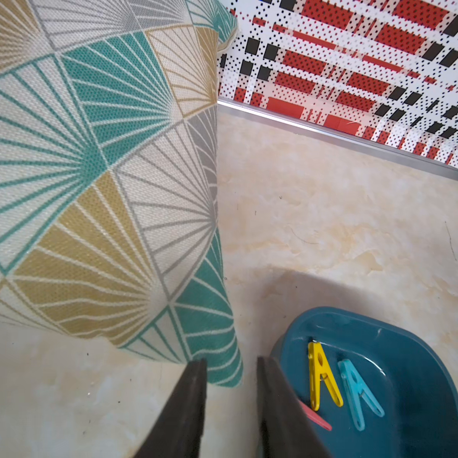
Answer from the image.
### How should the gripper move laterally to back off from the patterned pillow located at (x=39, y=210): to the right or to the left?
Right

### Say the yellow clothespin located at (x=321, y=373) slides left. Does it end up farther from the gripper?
No

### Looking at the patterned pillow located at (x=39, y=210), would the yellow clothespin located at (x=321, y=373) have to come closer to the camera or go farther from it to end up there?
Closer

